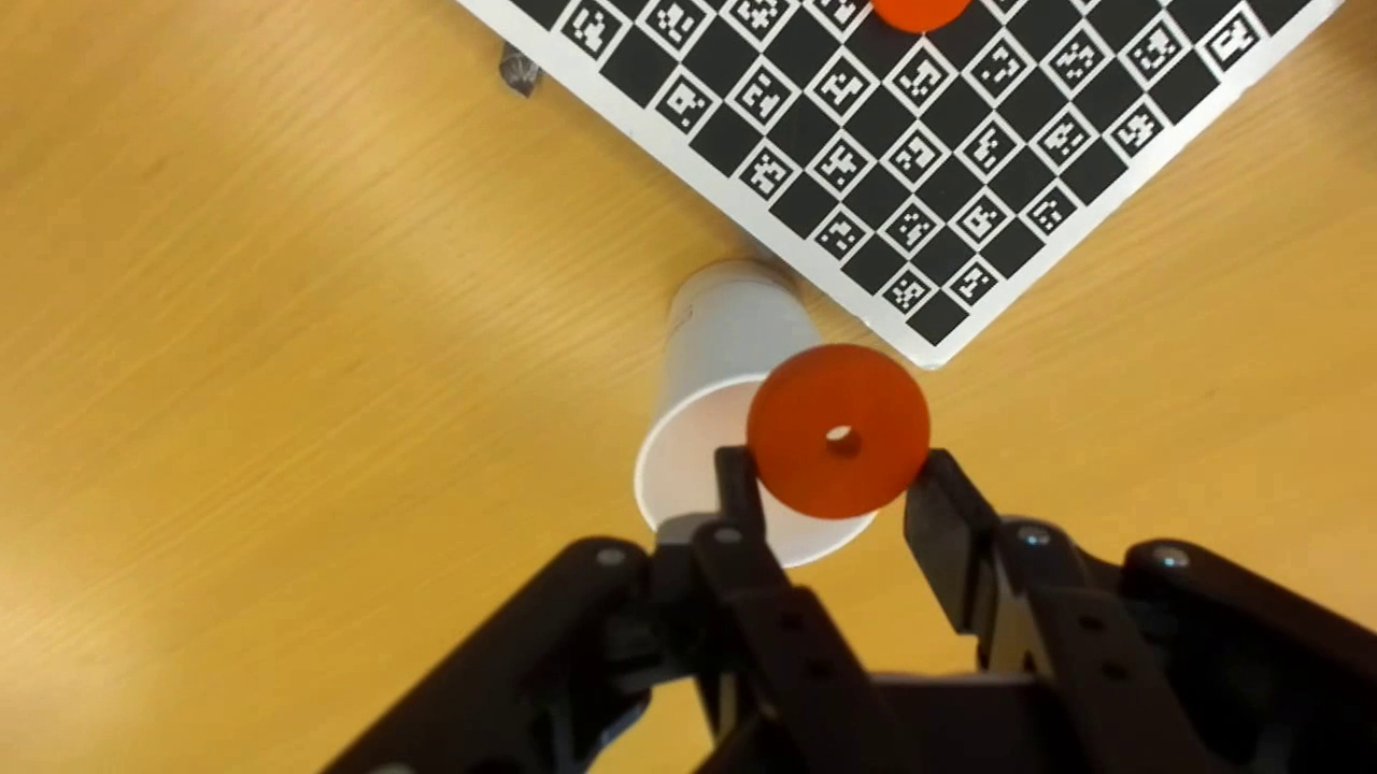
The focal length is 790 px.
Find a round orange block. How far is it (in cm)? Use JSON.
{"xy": [839, 431], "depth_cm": 15.9}
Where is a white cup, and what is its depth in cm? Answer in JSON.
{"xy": [743, 329], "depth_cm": 27.4}
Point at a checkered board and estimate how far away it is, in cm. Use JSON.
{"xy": [920, 157], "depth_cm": 29.6}
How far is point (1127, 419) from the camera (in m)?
0.399
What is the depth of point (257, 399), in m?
0.370
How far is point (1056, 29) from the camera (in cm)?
27.5
